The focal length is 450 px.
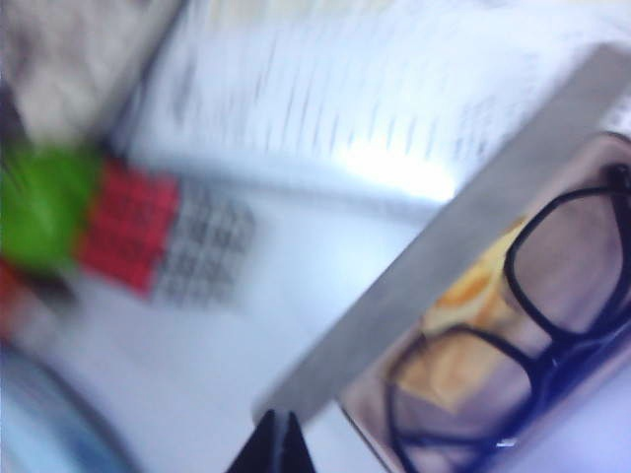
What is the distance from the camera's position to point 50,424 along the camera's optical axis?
244 millimetres

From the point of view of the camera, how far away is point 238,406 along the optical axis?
233 mm

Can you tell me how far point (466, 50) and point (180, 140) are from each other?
0.175 metres

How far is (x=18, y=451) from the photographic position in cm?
23.5

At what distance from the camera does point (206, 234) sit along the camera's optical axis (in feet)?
0.770

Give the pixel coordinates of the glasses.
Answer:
(560, 347)

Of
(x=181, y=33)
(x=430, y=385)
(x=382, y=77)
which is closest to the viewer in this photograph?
(x=430, y=385)

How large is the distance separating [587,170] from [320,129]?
0.125 m

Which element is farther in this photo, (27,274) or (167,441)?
(27,274)

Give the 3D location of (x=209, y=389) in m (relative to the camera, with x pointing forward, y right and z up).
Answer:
(0.243, -0.062, -0.082)

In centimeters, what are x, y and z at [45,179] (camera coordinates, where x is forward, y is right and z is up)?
(24.3, -15.0, 3.1)

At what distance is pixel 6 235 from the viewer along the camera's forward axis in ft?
0.821

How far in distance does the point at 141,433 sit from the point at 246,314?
3.67 inches

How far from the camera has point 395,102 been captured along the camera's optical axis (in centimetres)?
21.9

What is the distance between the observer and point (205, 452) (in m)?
0.236

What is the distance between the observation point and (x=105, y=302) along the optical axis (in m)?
0.289

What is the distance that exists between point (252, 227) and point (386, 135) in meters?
0.090

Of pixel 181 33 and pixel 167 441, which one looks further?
pixel 181 33
